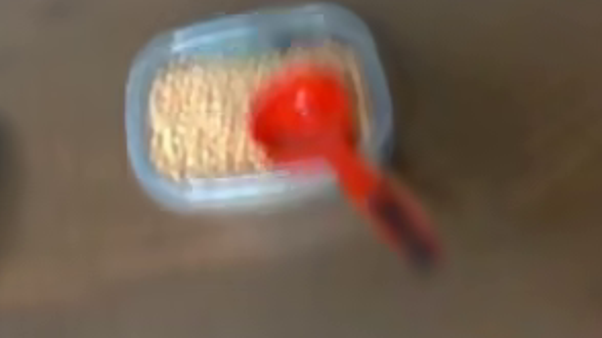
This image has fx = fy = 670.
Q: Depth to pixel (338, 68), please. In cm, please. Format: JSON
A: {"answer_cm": 42.5}
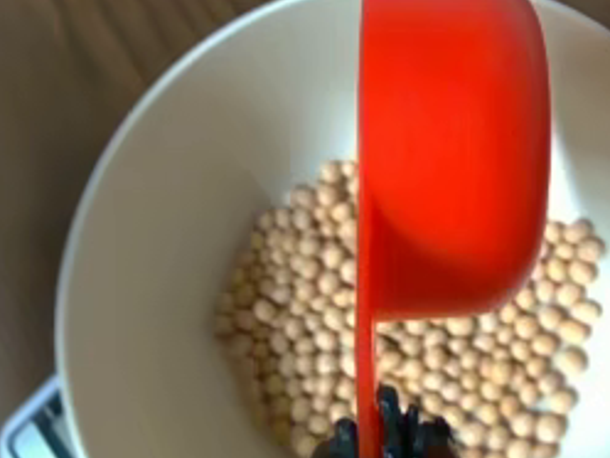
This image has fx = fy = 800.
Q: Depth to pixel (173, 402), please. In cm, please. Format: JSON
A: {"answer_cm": 22.8}
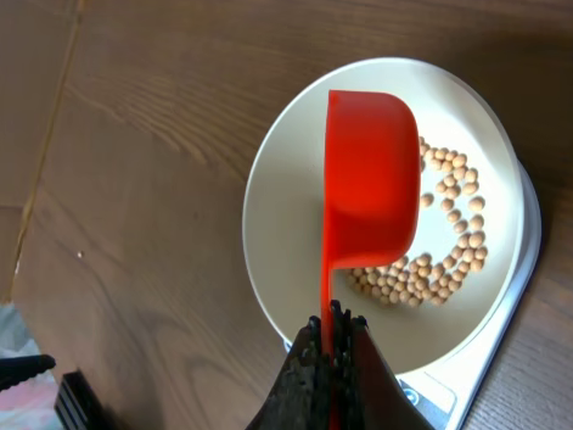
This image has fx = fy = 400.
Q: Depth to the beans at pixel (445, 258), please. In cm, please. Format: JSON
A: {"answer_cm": 22.8}
